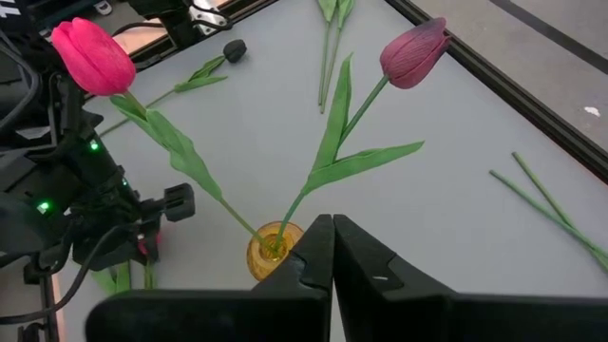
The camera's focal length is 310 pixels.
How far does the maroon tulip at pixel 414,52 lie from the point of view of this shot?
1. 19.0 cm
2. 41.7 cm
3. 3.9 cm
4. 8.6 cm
1
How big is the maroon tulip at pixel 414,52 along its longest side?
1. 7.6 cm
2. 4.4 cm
2
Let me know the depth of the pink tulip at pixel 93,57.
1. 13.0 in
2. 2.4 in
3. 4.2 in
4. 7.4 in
4
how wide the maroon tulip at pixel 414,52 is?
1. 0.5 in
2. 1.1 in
2
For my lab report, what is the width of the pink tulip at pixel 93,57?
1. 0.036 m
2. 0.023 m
1
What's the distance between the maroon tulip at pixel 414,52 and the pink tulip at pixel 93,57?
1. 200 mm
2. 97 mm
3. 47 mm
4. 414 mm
1
